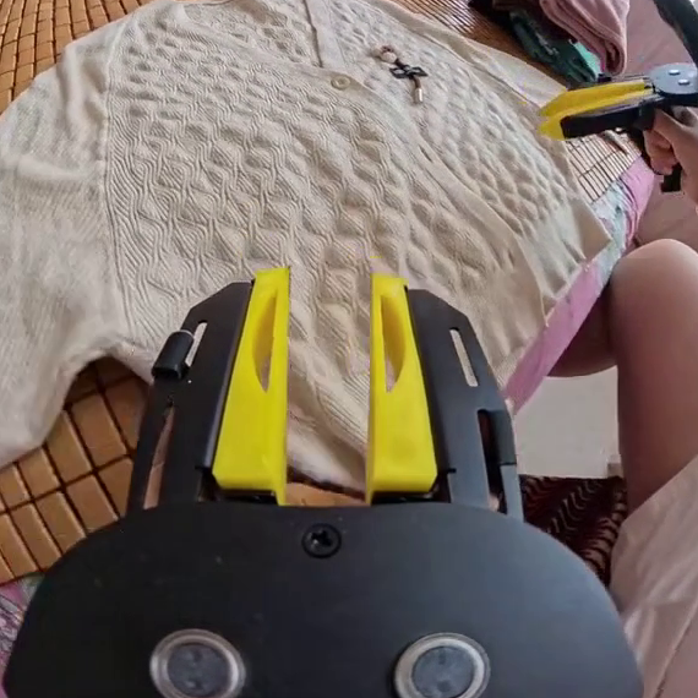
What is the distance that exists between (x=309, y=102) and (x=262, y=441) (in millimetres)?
335

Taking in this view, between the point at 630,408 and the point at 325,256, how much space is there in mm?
426

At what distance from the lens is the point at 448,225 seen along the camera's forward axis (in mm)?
282

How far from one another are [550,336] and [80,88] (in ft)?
1.790

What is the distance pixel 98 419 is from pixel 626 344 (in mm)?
582

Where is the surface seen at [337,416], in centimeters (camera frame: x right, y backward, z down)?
(-0.7, -21.7, 4.3)

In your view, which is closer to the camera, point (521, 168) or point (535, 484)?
point (521, 168)

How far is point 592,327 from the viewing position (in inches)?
18.87

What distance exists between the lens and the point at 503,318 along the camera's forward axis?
0.924 feet

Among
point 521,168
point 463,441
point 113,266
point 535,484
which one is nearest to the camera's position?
point 463,441

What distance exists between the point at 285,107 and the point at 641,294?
1.730 ft

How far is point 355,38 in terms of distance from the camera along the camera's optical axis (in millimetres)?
349

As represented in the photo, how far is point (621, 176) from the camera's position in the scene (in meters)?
0.493

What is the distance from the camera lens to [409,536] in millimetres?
55

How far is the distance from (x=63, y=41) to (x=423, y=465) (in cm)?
55.2

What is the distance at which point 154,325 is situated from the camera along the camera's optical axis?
19.3 centimetres

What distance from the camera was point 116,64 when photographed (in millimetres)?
222

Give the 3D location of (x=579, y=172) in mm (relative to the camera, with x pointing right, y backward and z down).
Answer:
(376, -427, -258)

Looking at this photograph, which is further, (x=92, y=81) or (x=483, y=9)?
(x=483, y=9)

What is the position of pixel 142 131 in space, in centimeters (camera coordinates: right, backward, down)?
(-17.6, -21.7, -17.4)

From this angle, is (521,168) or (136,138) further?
(521,168)

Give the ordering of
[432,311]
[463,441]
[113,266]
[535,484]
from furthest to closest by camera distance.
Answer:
[535,484] > [113,266] > [432,311] > [463,441]

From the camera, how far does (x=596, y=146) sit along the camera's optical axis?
1.597 ft
